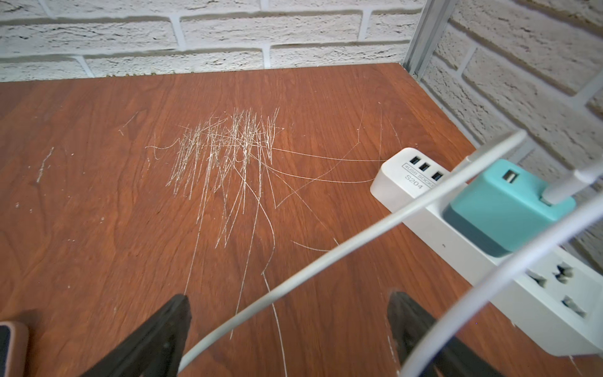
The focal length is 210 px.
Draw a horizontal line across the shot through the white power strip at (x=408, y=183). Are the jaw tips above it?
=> no
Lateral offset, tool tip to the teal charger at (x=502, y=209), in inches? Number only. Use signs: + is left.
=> -5
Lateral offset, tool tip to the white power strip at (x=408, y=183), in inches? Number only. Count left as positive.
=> -4
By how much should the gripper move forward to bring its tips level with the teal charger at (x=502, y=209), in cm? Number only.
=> 5
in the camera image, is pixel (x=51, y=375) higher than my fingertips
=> no
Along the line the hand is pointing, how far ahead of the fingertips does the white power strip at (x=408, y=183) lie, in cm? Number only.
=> 11
